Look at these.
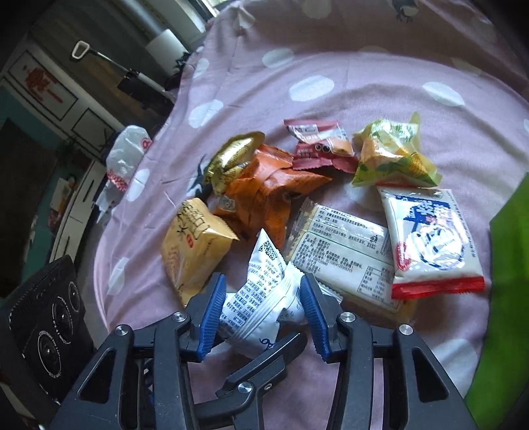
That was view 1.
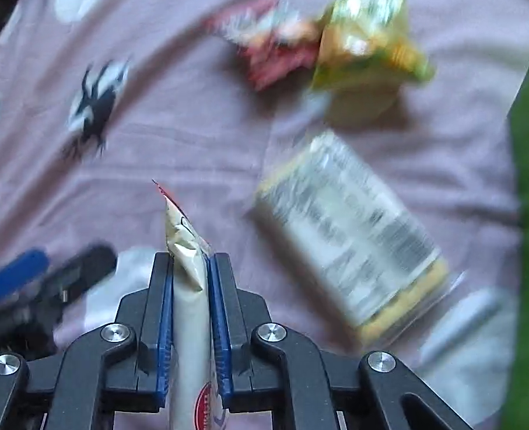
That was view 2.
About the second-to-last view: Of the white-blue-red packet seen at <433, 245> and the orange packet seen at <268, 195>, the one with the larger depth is the orange packet.
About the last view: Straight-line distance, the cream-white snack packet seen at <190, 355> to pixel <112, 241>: 15.9 cm.
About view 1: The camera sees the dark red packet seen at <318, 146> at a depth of 16.9 cm.
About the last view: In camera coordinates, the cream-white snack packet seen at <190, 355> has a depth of 9.5 cm.
